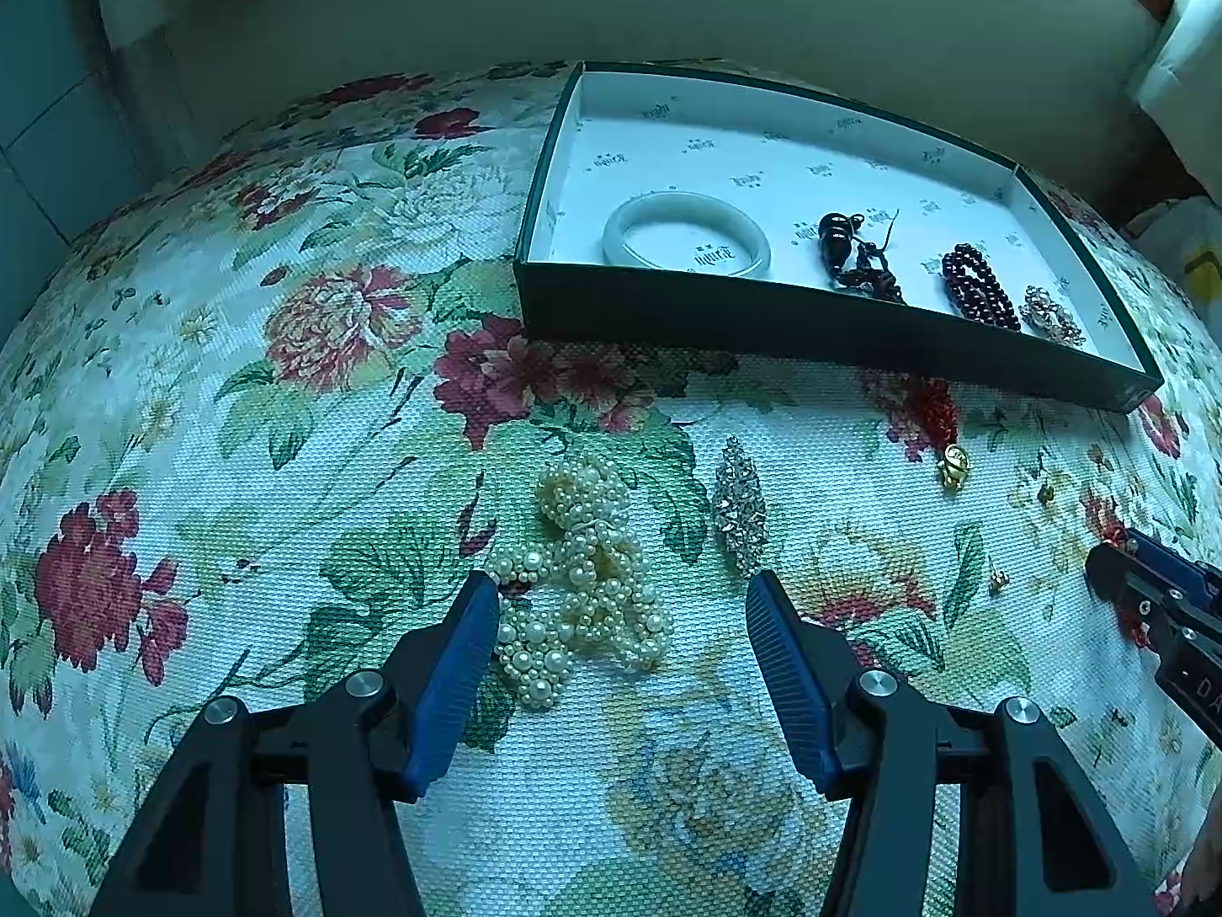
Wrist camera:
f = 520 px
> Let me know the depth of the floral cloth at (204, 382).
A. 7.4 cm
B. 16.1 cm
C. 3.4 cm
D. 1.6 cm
B
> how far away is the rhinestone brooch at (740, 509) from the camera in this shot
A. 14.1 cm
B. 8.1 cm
A
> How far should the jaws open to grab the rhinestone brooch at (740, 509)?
1.5 cm
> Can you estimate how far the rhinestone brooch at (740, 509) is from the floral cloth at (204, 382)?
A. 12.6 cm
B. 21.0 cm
B
